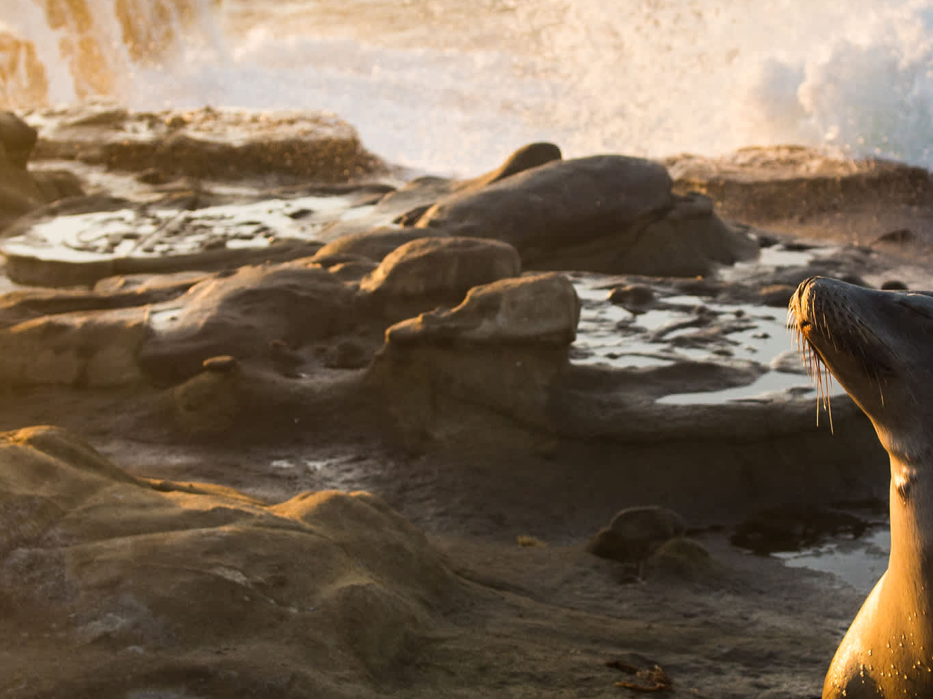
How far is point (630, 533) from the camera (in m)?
5.51
